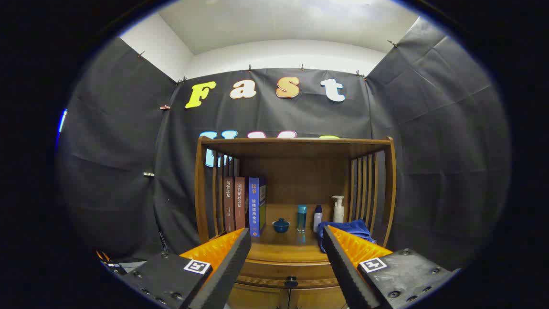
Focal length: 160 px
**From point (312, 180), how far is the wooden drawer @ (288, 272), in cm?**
55.0 cm

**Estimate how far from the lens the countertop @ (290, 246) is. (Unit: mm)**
450 mm

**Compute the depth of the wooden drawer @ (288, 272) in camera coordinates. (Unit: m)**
0.330 m

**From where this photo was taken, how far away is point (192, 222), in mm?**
1174 mm

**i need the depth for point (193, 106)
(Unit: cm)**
136.8 cm

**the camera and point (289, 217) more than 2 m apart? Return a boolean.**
false

